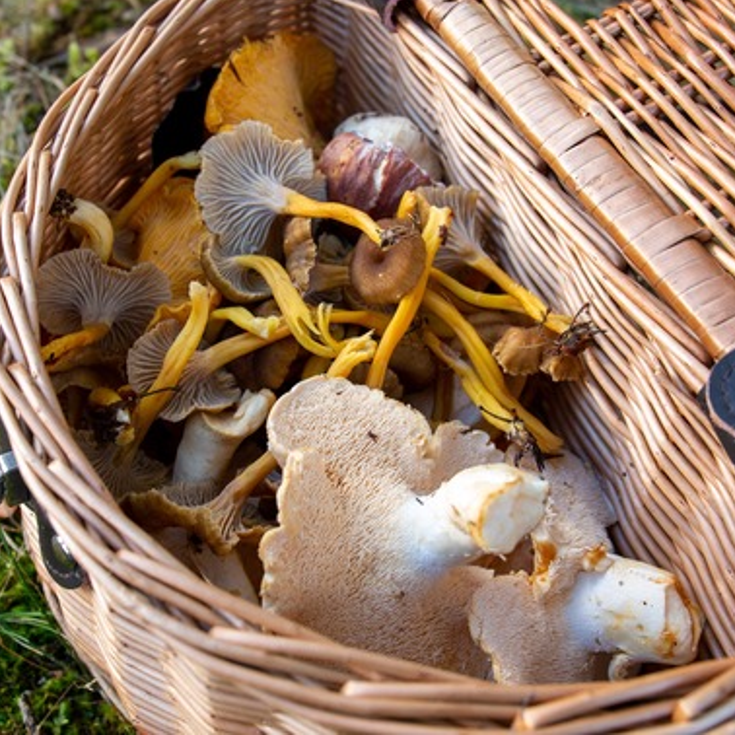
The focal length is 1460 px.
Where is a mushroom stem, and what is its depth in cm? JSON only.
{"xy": [413, 294], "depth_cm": 53.6}
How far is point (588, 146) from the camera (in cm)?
52.1
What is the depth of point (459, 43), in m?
0.555
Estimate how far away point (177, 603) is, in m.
0.425
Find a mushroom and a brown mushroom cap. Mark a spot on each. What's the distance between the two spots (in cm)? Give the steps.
Mushroom: pixel (385, 522), depth ≈ 47.7 cm
Brown mushroom cap: pixel (277, 88), depth ≈ 61.1 cm
Difference across the image ≈ 16.8 cm
Depth difference = 61.1 - 47.7 = 13.4 cm
Straight-line distance = √(difference across the image² + depth difference²) = √(16.8² + 13.4²) = 21.5 cm
